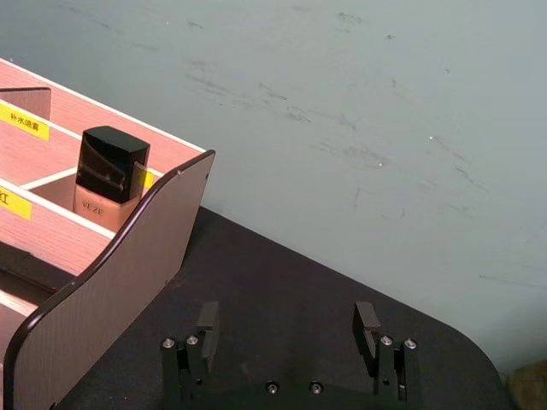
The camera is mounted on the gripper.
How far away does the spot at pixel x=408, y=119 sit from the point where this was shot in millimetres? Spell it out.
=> three hundred eighty-four millimetres
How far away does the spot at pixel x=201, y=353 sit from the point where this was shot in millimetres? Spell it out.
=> one hundred thirty-three millimetres
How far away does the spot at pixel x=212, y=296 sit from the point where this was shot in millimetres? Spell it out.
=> three hundred thirty-five millimetres
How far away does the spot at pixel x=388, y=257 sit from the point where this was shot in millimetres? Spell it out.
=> four hundred fifty-one millimetres
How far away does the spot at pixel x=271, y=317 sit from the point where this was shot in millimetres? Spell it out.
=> three hundred thirty-nine millimetres
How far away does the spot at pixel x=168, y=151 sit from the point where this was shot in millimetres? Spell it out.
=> two hundred ninety-six millimetres
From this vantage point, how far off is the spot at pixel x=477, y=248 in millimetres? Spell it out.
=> four hundred sixteen millimetres
